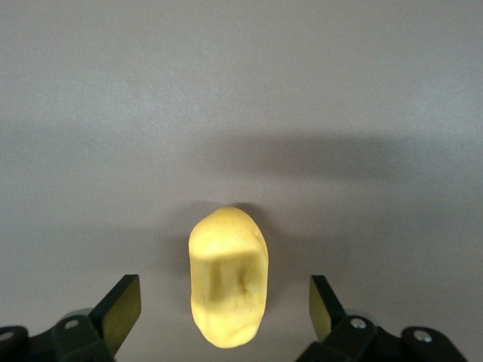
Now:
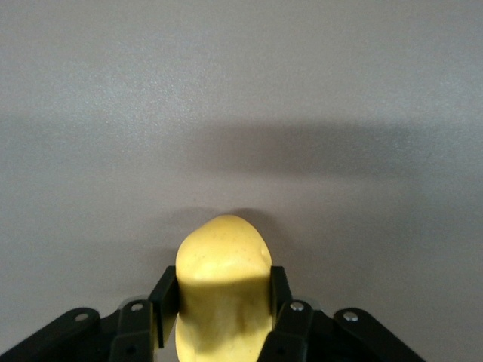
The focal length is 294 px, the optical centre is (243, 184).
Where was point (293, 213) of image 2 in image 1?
[289, 205]
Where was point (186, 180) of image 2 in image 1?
[203, 177]
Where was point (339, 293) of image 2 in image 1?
[326, 272]
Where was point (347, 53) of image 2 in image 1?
[333, 78]
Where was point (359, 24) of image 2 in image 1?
[343, 56]
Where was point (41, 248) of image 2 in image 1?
[84, 231]
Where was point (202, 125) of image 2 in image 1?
[217, 133]
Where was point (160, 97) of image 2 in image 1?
[184, 111]
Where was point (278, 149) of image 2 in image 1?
[278, 154]
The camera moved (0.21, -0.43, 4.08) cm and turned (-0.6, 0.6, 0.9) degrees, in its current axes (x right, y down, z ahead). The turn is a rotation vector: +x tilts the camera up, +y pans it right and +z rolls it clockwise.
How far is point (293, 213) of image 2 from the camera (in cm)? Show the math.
Same point in image 1: (289, 205)
Lens distortion: small
Without the rotation = (289, 205) rotated by (0.6, -0.6, -0.9) degrees = (286, 201)
Shift in y = 201 − 213 = -12 px
Pixels from centre = 201 − 184 = 17 px
Depth = (focal length × move down − pixels from centre × move ahead) / shift = (294 × (-0.43) − 17 × 4.08) / (-12) = (-126.42 − 69.36) / (-12) = -195.78 / (-12) = 16.3 cm
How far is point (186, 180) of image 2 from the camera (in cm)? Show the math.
Same point in image 1: (203, 177)
Lens distortion: small
Without the rotation = (203, 177) rotated by (0.6, -0.6, -0.9) degrees = (200, 175)
Shift in x = 200 − 186 = 14 px
Pixels from centre = 200 − 243 = -43 px
Depth = (focal length × move right − pixels from centre × move ahead) / shift = (294 × 0.21 − (-43) × 4.08) / 14 = (61.74 − (-175.44)) / 14 = 237.18 / 14 = 16.9 cm
